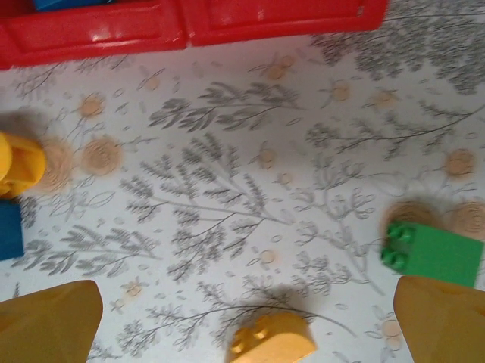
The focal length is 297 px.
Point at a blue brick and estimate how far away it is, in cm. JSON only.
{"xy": [9, 229], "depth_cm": 20.4}
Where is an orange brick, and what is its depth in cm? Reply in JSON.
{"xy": [273, 338], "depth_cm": 16.8}
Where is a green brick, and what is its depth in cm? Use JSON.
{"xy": [433, 255], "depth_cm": 16.5}
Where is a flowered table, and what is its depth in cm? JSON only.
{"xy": [228, 189], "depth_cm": 20.7}
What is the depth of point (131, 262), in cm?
20.7
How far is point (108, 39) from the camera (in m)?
0.183
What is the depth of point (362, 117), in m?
0.204
